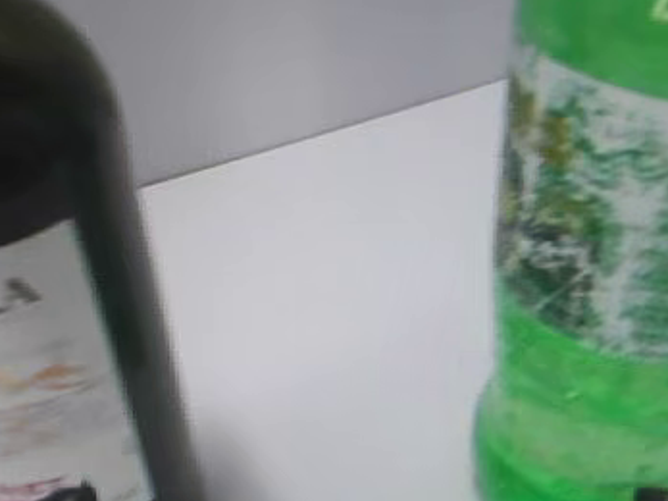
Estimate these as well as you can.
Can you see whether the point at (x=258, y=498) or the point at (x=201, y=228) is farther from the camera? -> Looking at the point at (x=258, y=498) and the point at (x=201, y=228), the one further back is the point at (x=201, y=228).
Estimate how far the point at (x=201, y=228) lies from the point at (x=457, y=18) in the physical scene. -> The actual distance between the point at (x=457, y=18) and the point at (x=201, y=228) is close to 158 millimetres.
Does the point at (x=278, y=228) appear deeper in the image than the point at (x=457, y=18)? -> no
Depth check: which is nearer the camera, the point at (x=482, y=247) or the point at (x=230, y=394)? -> Between the point at (x=482, y=247) and the point at (x=230, y=394), the lens is nearest to the point at (x=230, y=394).
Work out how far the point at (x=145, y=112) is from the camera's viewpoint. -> The point at (x=145, y=112) has a depth from the camera of 398 millimetres.
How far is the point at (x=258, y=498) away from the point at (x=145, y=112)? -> The straight-line distance between the point at (x=258, y=498) and the point at (x=145, y=112) is 185 millimetres.
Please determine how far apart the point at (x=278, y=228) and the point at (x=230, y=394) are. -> Between the point at (x=278, y=228) and the point at (x=230, y=394), the distance is 89 millimetres.
